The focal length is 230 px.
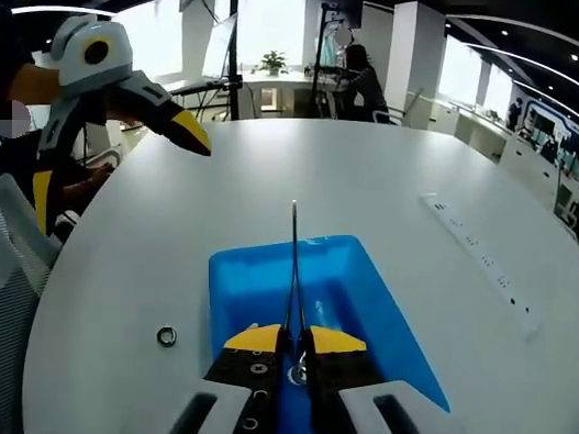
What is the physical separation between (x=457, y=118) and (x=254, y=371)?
3144mm

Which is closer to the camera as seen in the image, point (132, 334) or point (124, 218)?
point (132, 334)

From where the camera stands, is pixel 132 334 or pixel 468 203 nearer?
pixel 132 334

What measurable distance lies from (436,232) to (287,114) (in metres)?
2.902

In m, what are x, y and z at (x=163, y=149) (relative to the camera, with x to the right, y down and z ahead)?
(-0.294, -0.157, 0.468)

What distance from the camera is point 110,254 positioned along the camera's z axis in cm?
22.1

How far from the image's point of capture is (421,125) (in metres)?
3.224

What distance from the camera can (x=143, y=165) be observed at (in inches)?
16.00

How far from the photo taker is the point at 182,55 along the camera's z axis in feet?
10.044

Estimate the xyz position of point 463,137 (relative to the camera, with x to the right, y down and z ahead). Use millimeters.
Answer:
(2175, -1019, 2203)

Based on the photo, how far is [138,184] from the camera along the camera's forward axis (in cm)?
34.6

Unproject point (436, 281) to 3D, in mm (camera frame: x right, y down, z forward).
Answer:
(163, 71, 213)

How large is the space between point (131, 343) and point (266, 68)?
10.410 feet

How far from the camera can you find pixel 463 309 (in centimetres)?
18.2

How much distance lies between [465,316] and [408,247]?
112 millimetres

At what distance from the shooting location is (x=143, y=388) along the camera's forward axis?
0.117 metres

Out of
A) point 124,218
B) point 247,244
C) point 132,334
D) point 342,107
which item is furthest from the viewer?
point 342,107

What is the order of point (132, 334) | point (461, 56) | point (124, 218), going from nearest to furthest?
point (132, 334) < point (124, 218) < point (461, 56)

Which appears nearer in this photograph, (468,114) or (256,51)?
(468,114)

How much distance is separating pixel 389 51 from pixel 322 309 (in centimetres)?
472.9

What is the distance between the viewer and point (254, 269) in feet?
0.596

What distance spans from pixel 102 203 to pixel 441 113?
3.464 m

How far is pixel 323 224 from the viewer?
0.283 m
